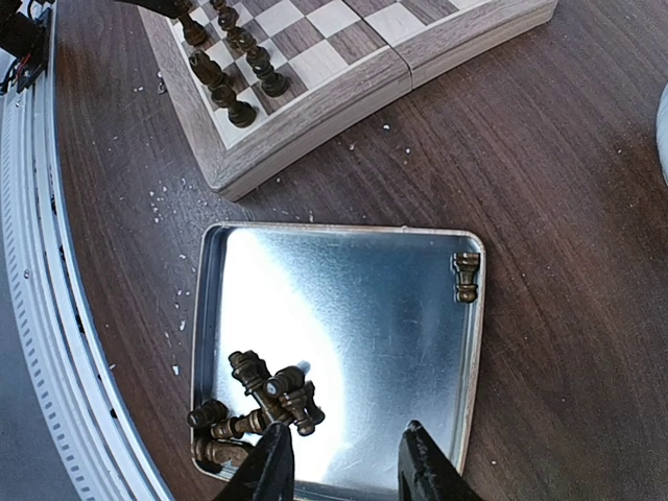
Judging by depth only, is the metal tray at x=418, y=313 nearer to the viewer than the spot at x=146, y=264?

Yes

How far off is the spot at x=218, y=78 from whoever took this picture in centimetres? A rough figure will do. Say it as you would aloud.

Twenty centimetres

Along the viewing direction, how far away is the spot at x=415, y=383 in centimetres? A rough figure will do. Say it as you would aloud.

Nineteen centimetres

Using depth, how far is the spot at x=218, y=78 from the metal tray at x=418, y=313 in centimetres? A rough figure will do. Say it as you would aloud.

Nineteen centimetres

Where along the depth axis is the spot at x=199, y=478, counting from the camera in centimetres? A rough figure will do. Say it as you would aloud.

Twenty centimetres

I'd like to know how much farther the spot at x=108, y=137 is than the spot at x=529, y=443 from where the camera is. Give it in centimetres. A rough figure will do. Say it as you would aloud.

Ten centimetres

